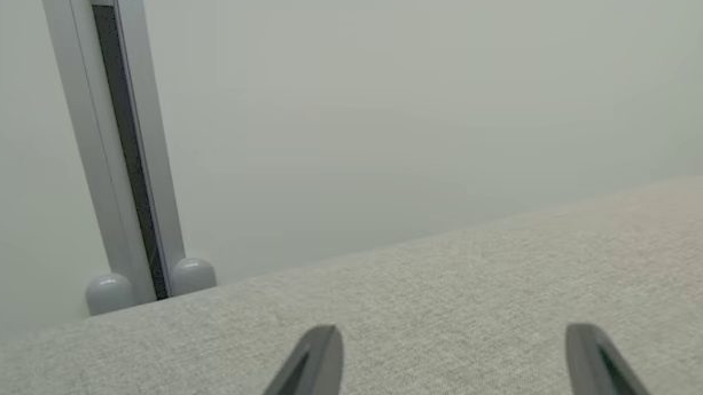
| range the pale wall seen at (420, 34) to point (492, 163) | 193 mm |
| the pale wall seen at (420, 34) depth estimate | 631 mm |
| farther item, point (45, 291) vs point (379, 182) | point (379, 182) |
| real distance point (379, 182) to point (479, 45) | 196 mm |
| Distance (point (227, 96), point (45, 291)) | 235 mm |
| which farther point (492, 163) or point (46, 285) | point (492, 163) |
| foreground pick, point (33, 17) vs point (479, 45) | point (33, 17) |
